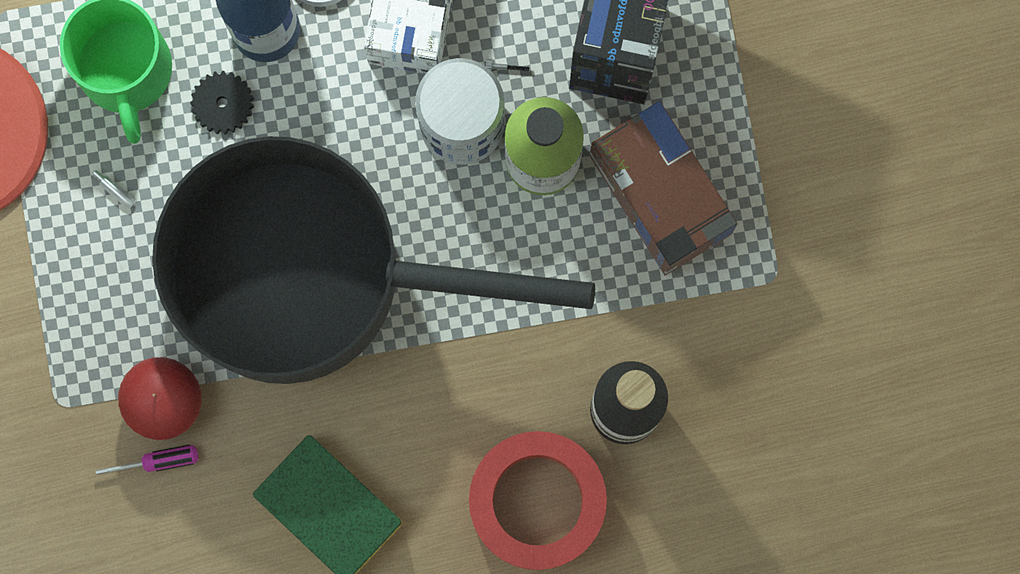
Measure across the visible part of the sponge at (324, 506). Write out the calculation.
Actual span ≈ 11.0 cm
Endpoints: (280, 464), (374, 553)
Span in pixels = √((374 − 280)² + (553 − 464)²) = 129 px
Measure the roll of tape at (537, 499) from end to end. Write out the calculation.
Actual span ≈ 11.6 cm
Endpoints: (488, 549), (586, 451)
Span in pixels = √((586 − 488)² + (549 − 451)²) = 139 px
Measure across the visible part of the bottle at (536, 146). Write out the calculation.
Actual span ≈ 6.4 cm
Endpoints: (505, 146), (582, 146)
Span in pixels = 582 − 505 = 77 px
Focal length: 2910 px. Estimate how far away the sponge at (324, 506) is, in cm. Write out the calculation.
Depth = focal length × actual span ÷ span in pixels = 2910 × 11.0 ÷ 129 = 248.1 cm
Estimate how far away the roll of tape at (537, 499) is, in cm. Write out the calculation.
Depth = focal length × actual span ÷ span in pixels = 2910 × 11.6 ÷ 139 = 242.8 cm
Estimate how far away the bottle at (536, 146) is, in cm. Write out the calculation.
Depth = focal length × actual span ÷ span in pixels = 2910 × 6.4 ÷ 77 = 241.9 cm
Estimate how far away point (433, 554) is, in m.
2.488
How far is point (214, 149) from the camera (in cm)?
252.6
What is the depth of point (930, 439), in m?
2.498
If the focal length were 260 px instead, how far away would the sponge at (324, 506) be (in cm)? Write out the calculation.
Depth = focal length × actual span ÷ span in pixels = 260 × 11.0 ÷ 129 = 22.2 cm
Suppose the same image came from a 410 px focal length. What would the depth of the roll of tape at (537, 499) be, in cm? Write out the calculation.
Depth = focal length × actual span ÷ span in pixels = 410 × 11.6 ÷ 139 = 34.2 cm
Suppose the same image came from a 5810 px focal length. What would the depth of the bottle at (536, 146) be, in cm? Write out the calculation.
Depth = focal length × actual span ÷ span in pixels = 5810 × 6.4 ÷ 77 = 482.9 cm
